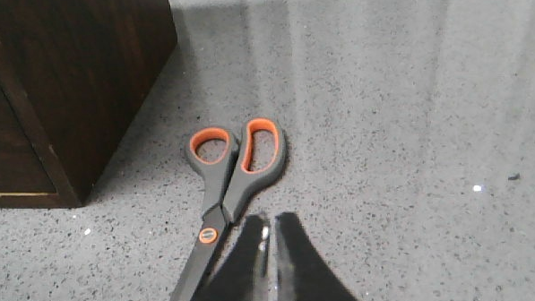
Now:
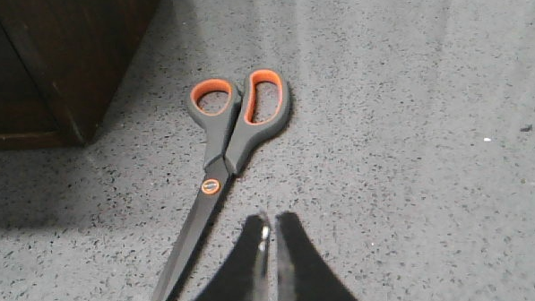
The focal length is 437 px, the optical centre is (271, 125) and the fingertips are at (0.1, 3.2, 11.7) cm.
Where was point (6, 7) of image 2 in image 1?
[11, 74]
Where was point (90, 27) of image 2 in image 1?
[94, 83]
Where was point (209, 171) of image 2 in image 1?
[207, 220]
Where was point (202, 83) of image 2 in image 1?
[201, 132]
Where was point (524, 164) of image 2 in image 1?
[513, 212]
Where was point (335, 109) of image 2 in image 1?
[329, 157]
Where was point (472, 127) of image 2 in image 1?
[462, 176]
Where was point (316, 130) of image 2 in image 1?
[311, 178]
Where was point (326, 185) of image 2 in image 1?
[321, 234]
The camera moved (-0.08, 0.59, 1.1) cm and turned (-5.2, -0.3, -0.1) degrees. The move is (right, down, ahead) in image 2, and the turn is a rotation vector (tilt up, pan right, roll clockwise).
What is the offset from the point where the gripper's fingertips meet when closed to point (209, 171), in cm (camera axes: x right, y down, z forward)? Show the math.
Match in image 1: (207, 220)
Lens distortion: small
With the camera's turn undone = (207, 220) rotated by (5.2, 0.3, 0.1) degrees = (210, 179)
Shift in y = 179 - 171 = 8 px, too small to triangulate
Depth by eye ≈ 27.1 cm
Right of the camera = (x - centre x) * depth / focal length = (209 - 271) * 27.1 / 437 = -3.8 cm
Down from the camera = (y - centre y) * depth / focal length = (171 - 125) * 27.1 / 437 = 2.9 cm
From the fingertips = (right, down, depth) - fingertips = (-3.8, 2.9, 27.1) - (0.1, 3.2, 11.7) = (-3.9, -0.3, 15.4) cm
Between the fingers? no
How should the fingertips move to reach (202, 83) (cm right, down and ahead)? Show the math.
Match in image 1: (201, 132)
Lens distortion: small
With the camera's turn undone = (201, 132) rotated by (5.2, 0.3, 0.1) degrees = (203, 92)
Shift in y = 92 - 83 = 9 px, too small to triangulate
Depth by eye ≈ 33.5 cm
Right of the camera = (x - centre x) * depth / focal length = (202 - 271) * 33.5 / 437 = -5.3 cm
Down from the camera = (y - centre y) * depth / focal length = (83 - 125) * 33.5 / 437 = -3.2 cm
From the fingertips = (right, down, depth) - fingertips = (-5.3, -3.2, 33.5) - (0.1, 3.2, 11.7) = (-5.4, -6.4, 21.8) cm
Between the fingers? no
